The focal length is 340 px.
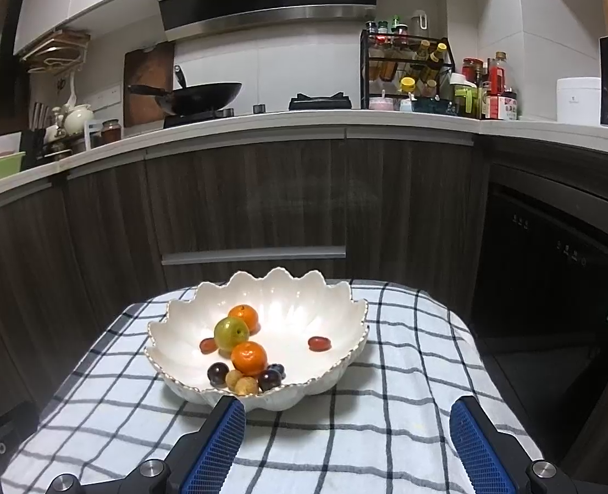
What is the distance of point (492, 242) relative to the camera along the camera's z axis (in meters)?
0.813

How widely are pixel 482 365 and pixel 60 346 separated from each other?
1221mm

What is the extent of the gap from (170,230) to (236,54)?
2.794 feet

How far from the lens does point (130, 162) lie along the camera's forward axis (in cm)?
92.4

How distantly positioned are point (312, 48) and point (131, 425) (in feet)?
4.693

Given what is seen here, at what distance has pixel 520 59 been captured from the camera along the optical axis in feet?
2.623

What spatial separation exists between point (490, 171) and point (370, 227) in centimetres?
37.6

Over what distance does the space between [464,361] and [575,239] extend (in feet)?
1.068

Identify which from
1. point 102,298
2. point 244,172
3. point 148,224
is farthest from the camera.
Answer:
point 102,298

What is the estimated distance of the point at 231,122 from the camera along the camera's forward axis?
85.3 cm

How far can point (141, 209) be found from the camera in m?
0.972

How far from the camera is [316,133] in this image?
2.851 ft

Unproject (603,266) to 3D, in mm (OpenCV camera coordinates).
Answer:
(457, 7, 373)

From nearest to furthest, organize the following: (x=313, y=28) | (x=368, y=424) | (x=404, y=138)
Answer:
(x=368, y=424) < (x=404, y=138) < (x=313, y=28)

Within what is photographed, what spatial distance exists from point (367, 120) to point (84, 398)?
2.745ft

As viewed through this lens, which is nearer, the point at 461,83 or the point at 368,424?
the point at 368,424

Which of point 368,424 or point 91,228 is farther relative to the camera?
point 91,228

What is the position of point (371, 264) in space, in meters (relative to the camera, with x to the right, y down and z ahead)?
(0.197, 0.050, 0.980)

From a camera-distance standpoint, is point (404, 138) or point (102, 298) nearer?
point (404, 138)

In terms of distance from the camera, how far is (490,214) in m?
0.818

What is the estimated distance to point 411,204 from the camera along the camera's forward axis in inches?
35.81

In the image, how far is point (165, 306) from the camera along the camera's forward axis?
583 mm

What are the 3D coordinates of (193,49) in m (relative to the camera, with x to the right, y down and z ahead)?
(-0.518, -0.908, 1.293)
